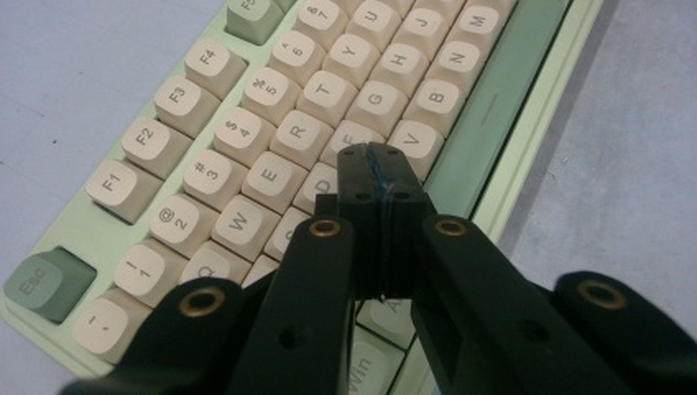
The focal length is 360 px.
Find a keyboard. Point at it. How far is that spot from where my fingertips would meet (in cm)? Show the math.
Where the fingertips would meet: pixel (364, 182), depth ≈ 10.8 cm
Keyboard: pixel (247, 124), depth ≈ 12.6 cm
Forward = object depth − fingertip depth = 12.6 − 10.8 = 1.8 cm
Right of the fingertips ≈ -4.1 cm
Down from the fingertips ≈ -2.1 cm
Distance = √(forward² + right² + down²) = √(1.8² + (-4.1)² + (-2.1)²) = 4.9 cm
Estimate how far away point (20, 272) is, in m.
0.11
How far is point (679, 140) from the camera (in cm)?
13.9
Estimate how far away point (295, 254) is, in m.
0.07
